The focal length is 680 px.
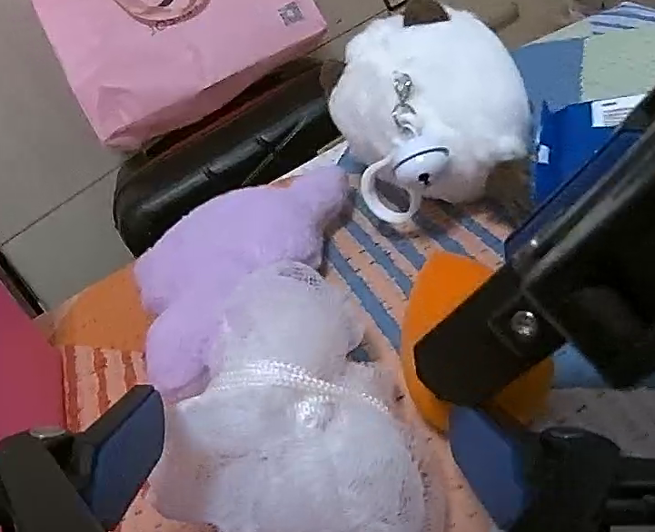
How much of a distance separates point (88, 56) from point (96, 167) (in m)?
0.208

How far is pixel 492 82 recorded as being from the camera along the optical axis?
23.6 centimetres

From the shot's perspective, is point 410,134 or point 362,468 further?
point 410,134

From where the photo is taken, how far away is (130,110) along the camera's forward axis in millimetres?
777

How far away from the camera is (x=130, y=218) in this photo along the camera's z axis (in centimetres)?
78.7

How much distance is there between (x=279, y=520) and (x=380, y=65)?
6.63 inches

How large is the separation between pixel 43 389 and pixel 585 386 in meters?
0.204

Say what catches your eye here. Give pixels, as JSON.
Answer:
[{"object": "white mesh bath puff", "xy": [292, 453]}]

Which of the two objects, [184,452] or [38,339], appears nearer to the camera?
[184,452]

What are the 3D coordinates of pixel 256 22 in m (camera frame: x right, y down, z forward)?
(-0.084, -0.295, 0.783)

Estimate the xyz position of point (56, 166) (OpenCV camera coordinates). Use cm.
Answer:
(-38.7, -14.1, 91.2)

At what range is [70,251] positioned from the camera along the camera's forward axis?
972 millimetres

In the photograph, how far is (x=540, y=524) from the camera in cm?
7.7

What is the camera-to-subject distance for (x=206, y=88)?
2.581 feet

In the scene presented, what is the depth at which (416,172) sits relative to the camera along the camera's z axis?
221 mm

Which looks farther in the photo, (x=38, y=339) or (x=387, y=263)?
(x=38, y=339)

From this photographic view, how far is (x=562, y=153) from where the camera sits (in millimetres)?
231

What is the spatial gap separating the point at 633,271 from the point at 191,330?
173 mm
